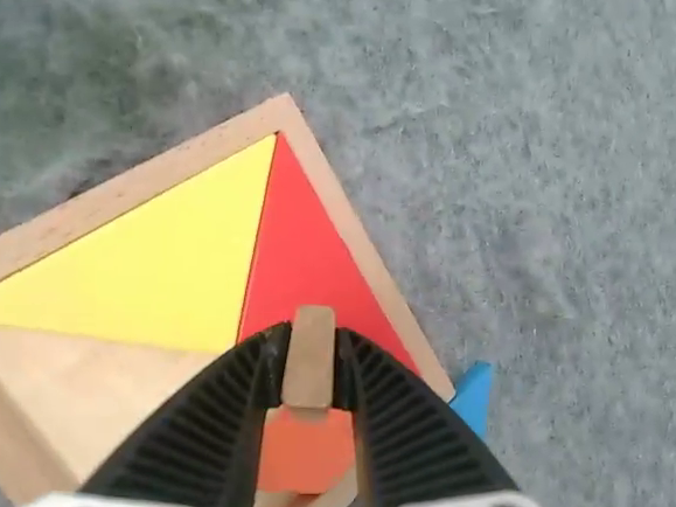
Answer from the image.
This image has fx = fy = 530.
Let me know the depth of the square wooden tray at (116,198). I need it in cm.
~14.4 cm
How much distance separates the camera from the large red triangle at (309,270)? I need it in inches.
~6.7 in
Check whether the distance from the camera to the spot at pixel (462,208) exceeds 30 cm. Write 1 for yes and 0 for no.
0
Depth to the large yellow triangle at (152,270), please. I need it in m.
~0.147 m
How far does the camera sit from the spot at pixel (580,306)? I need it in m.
~0.246 m
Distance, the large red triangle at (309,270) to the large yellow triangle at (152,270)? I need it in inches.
~1.9 in
